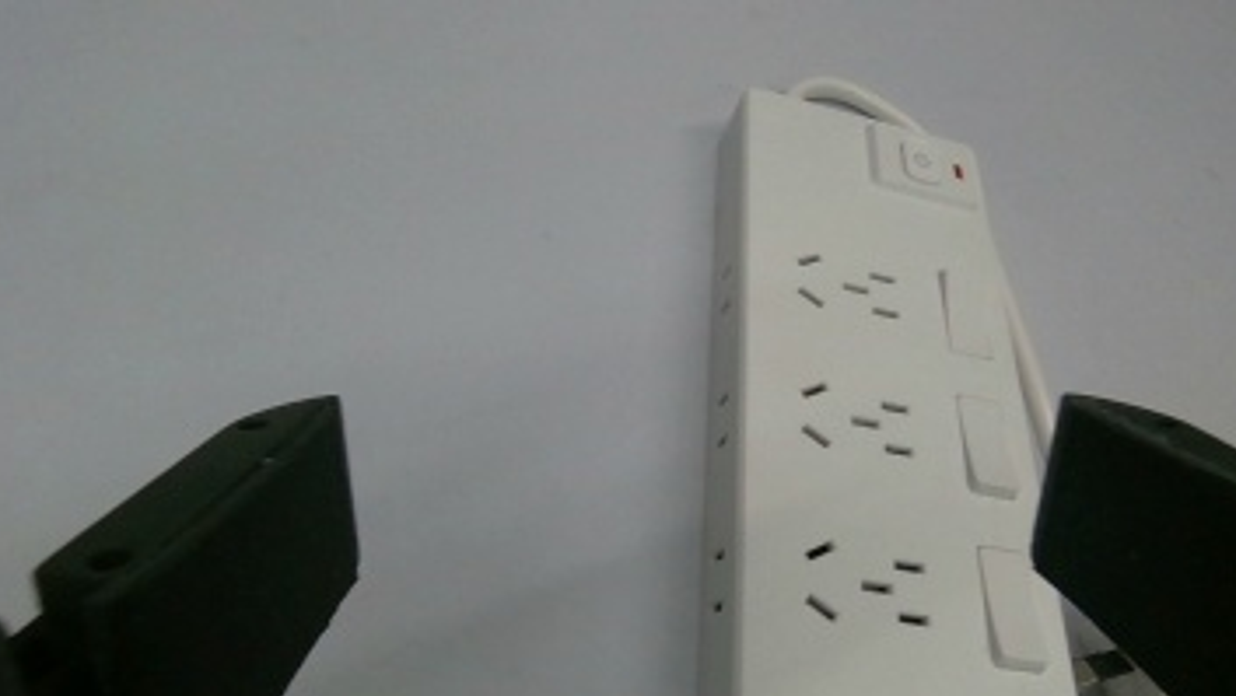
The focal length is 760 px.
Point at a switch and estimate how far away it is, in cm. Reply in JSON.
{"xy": [1017, 645], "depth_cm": 17.8}
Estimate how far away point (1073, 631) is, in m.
0.212
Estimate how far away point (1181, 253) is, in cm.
30.6
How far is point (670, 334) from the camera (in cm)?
22.8
